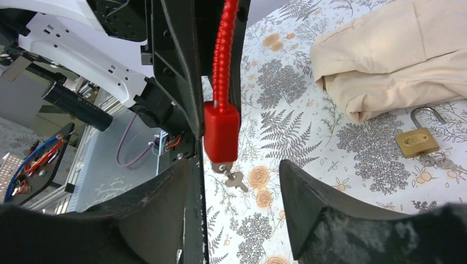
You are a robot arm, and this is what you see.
Q1. Approach-axis distance from fingertips to the brass padlock, please. No need to be exact.
A1. 101 mm

Q2. Advance the TCP 130 mm along its approach direction: would it remain short of the key located at 445,163? True or false?
A2. false

Q3. How far ahead of the fingertips, along the approach axis, is the beige cloth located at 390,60? No need to be exact.
A3. 214 mm

Q4. Align with the beige cloth: left or right?
A4. right

Q5. Is the gripper to the left of the brass padlock in the image? True or false?
A5. true

